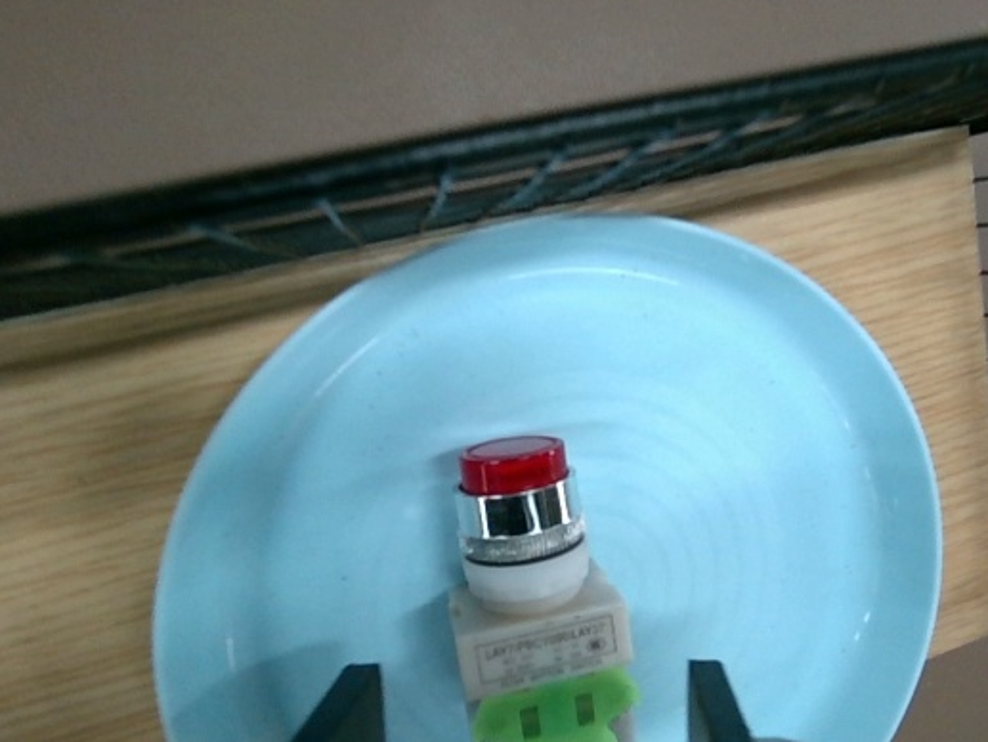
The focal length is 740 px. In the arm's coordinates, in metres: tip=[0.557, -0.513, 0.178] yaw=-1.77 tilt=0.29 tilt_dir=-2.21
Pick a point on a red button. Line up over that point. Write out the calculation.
Red button: pixel (532, 609)
Going straight down, the gripper lands at: (529, 675)
Gap right in the picture ≈ 0.002 m
Gap up in the picture ≈ 0.014 m
Picture right, in the arm's axes = (cos(yaw), sin(yaw)) = (cos(-1.77), sin(-1.77)) = (-0.198, -0.980)
Picture up, in the arm's axes = (-sin(yaw), cos(yaw)) = (0.980, -0.198)
Move = gap right × picture right + gap up × picture up = 0.002 × (-0.198, -0.980) + 0.014 × (0.980, -0.198) = (0.013, -0.005) m
Goal = tip + move = (0.557, -0.513) + (0.013, -0.005) = (0.570, -0.518) m
Distance to move = √(0.013² + (-0.005)²) = 0.014 m
Lined up before moving (within 0.02 m)? 0.014 < 0.02, so yes
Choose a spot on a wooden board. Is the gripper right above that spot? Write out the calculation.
Wooden board: pixel (81, 465)
Going straight down, the gripper lands at: (529, 675)
Gap right in the picture ≈ -0.105 m
Gap up in the picture ≈ 0.044 m
Picture right, in the arm's axes = (cos(yaw), sin(yaw)) = (cos(-1.77), sin(-1.77)) = (-0.198, -0.980)
Picture up, in the arm's axes = (-sin(yaw), cos(yaw)) = (0.980, -0.198)
Move = gap right × picture right + gap up × picture up = -0.105 × (-0.198, -0.980) + 0.044 × (0.980, -0.198) = (0.064, 0.094) m
Goal = tip + move = (0.557, -0.513) + (0.064, 0.094) = (0.621, -0.419) m
Distance to move = √(0.064² + 0.094²) = 0.114 m
Lined up (within 0.02 m)? 0.114 ≥ 0.02, so no
